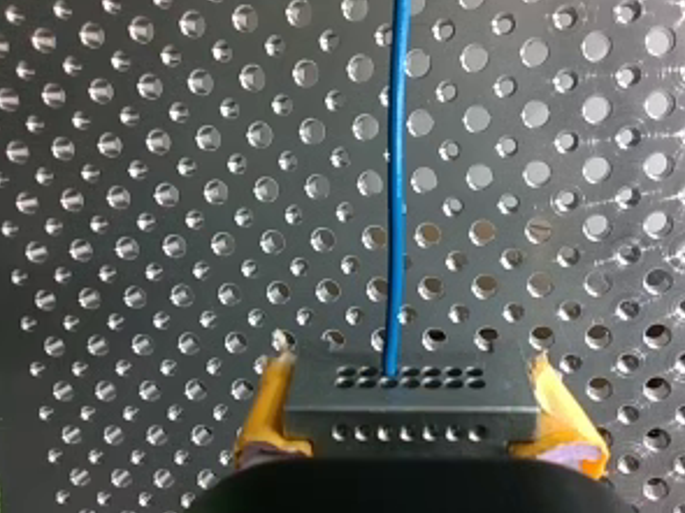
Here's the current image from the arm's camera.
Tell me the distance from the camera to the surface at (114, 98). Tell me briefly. It's roughly 27.5 cm from the lens.
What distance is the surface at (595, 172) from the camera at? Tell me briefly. About 23.8 cm.
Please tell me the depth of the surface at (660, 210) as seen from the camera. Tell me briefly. Somewhere near 23.4 cm.
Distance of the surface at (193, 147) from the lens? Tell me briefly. Depth: 27.1 cm.
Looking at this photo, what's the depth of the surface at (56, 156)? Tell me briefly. It's roughly 28.6 cm from the lens.
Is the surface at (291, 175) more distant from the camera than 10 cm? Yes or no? yes
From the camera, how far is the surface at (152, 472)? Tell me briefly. That's 30.6 cm.
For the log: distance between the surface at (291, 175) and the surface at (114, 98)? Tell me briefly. Roughly 7.3 cm in a straight line.
